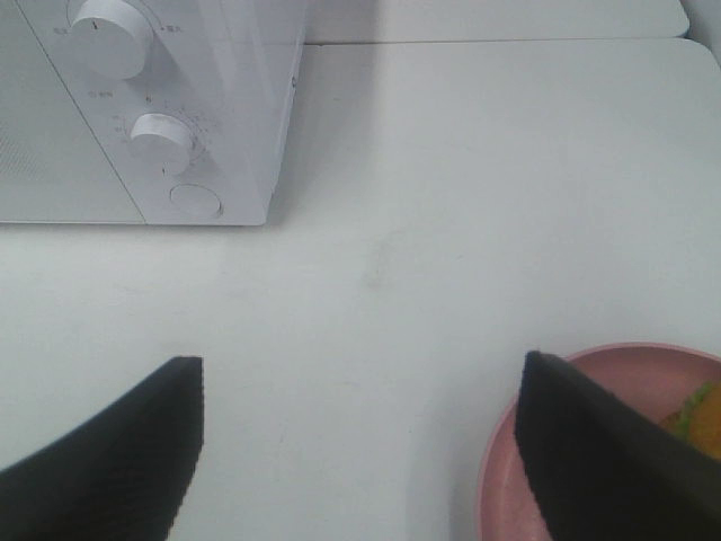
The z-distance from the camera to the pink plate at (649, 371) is 342 millimetres.
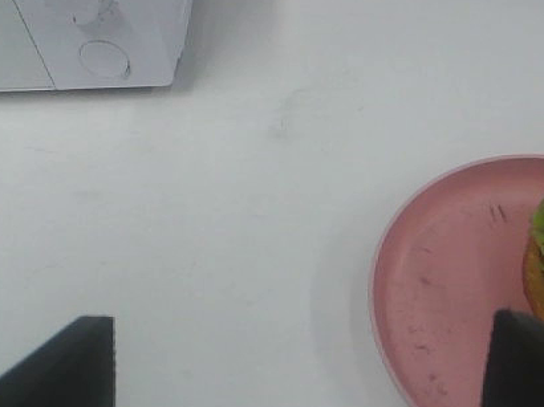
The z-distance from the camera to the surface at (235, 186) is 468 millimetres.
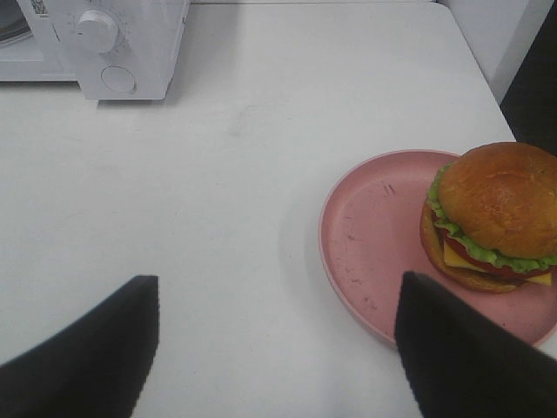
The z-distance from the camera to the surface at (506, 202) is 321 millimetres.
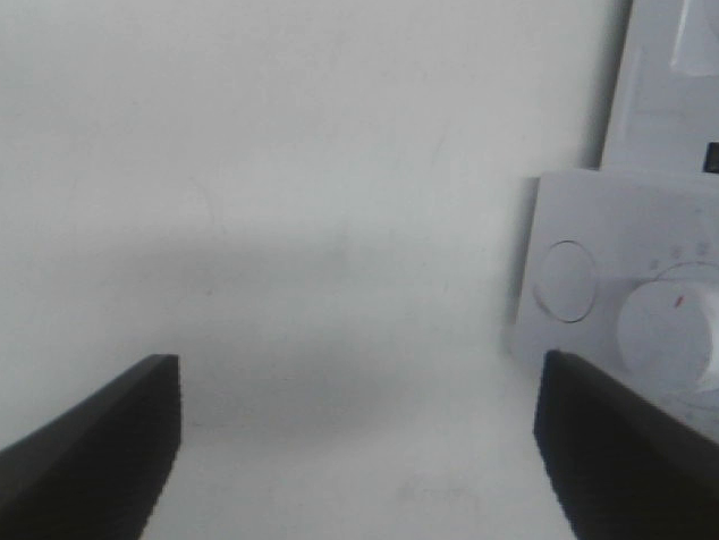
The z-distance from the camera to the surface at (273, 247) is 244 millimetres.
